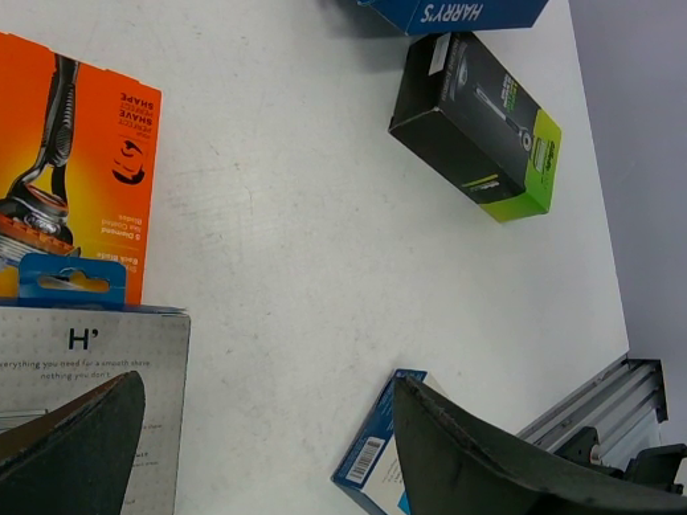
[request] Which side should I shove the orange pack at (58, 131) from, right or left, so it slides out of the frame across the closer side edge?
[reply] right
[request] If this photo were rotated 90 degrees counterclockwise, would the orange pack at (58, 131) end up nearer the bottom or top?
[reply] bottom
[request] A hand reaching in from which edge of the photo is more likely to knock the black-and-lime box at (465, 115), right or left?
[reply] right
